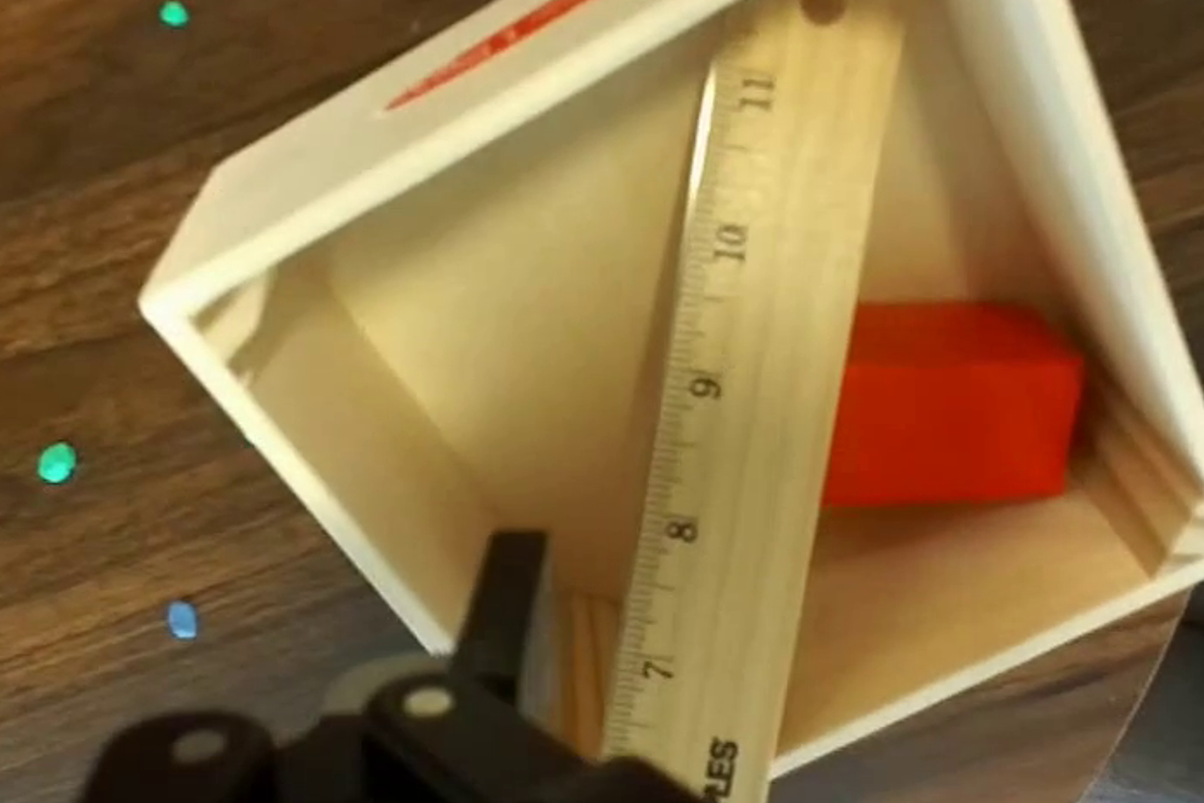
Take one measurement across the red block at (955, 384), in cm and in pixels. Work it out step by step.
True size ≈ 3.9 cm
Endpoints: (955, 301), (955, 502)
Size in pixels = 502 - 301 = 201 px
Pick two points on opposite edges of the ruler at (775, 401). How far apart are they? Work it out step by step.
True size ≈ 3.0 cm
Endpoints: (663, 381), (837, 413)
Size in pixels = √((837 - 663)² + (413 - 381)²) = 177 px
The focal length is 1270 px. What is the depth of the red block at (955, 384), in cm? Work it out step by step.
Depth = focal length · true size / size in pixels = 1270 · 3.9 / 201 = 24.6 cm
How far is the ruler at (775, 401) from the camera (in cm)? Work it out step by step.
Depth = focal length · true size / size in pixels = 1270 · 3.0 / 177 = 21.5 cm
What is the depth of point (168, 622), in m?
0.276
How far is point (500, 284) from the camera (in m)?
0.245
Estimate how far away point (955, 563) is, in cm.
24.3
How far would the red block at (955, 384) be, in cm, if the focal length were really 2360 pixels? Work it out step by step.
Depth = focal length · true size / size in pixels = 2360 · 3.9 / 201 = 45.8 cm
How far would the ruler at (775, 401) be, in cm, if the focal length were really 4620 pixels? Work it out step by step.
Depth = focal length · true size / size in pixels = 4620 · 3.0 / 177 = 78.3 cm
